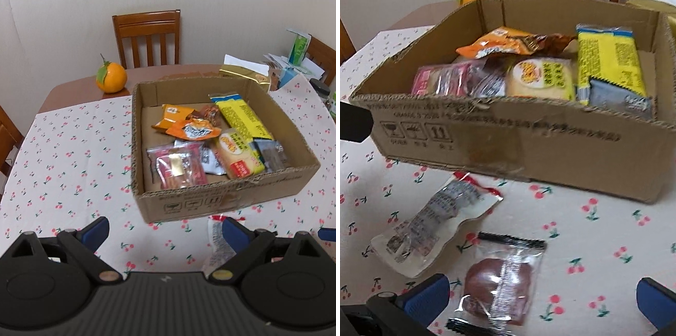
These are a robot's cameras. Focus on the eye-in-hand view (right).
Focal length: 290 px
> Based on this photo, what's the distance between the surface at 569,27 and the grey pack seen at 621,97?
Around 18.6 centimeters.
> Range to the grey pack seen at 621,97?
Around 22.6 centimeters.
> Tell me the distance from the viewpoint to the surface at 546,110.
Its depth is about 16.6 centimeters.
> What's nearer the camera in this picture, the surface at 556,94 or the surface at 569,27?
The surface at 556,94 is closer.
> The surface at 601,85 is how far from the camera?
The camera is 24.0 centimeters from the surface at 601,85.
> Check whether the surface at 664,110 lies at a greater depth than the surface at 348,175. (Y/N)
N
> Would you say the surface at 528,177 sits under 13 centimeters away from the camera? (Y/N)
N
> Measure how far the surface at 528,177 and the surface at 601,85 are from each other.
About 10.5 centimeters, straight-line.
